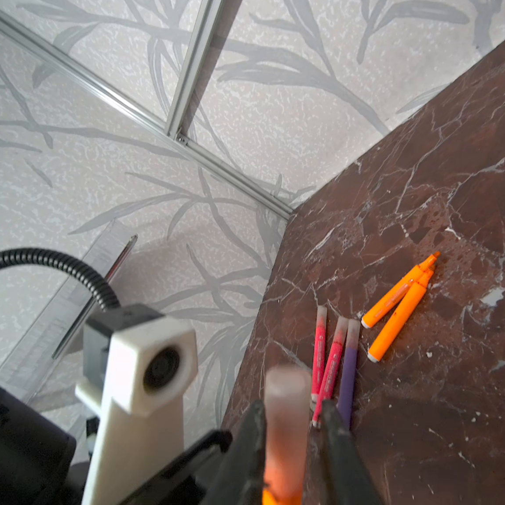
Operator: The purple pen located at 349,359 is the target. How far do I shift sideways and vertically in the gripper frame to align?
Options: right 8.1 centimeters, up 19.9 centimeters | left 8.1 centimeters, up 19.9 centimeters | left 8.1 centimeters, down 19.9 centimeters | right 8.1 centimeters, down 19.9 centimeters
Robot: right 8.1 centimeters, down 19.9 centimeters
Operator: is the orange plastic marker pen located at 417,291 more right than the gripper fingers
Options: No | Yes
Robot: Yes
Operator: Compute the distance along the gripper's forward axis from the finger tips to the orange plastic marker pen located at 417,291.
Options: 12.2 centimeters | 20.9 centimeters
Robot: 20.9 centimeters
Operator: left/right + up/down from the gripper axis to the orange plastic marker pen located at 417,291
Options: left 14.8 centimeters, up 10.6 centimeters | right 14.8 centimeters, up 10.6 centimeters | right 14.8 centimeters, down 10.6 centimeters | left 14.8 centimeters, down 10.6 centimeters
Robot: right 14.8 centimeters, down 10.6 centimeters
